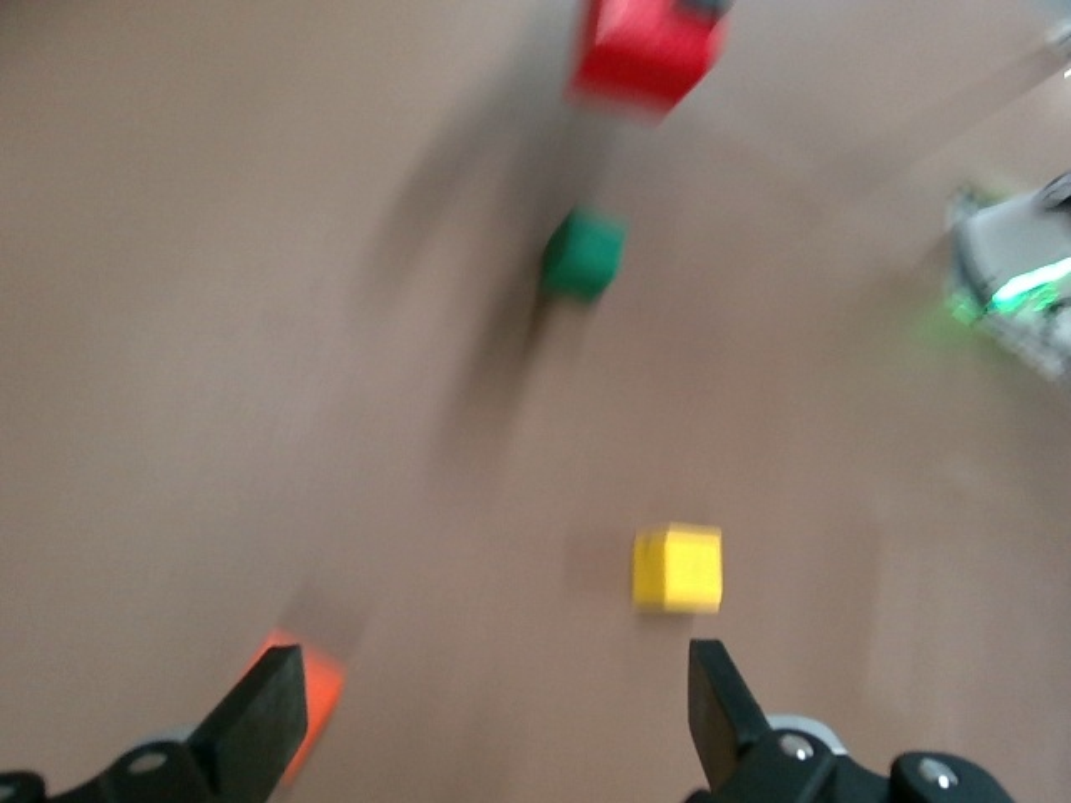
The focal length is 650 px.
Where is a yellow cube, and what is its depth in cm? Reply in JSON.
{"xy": [675, 556], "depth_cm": 47.4}
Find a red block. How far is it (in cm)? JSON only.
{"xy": [648, 51], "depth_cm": 38.8}
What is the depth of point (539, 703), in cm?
45.3
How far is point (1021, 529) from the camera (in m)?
0.716
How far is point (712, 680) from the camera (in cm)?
12.8
